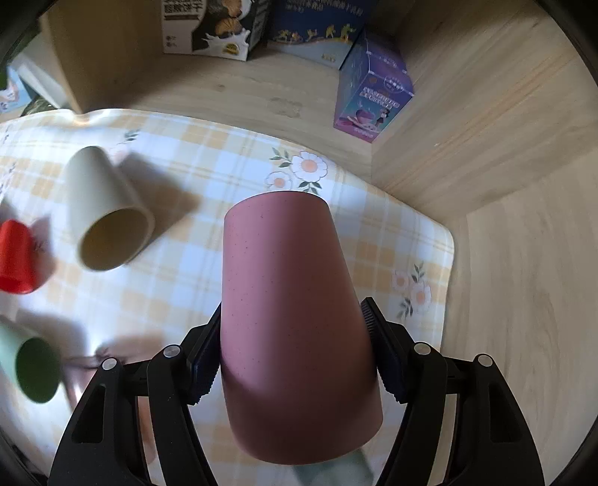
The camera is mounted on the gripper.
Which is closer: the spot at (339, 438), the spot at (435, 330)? the spot at (339, 438)
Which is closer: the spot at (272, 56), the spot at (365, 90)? the spot at (365, 90)
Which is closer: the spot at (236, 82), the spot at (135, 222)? the spot at (135, 222)
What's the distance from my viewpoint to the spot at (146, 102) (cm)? 23.3cm
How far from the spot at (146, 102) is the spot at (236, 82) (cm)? 14.1cm
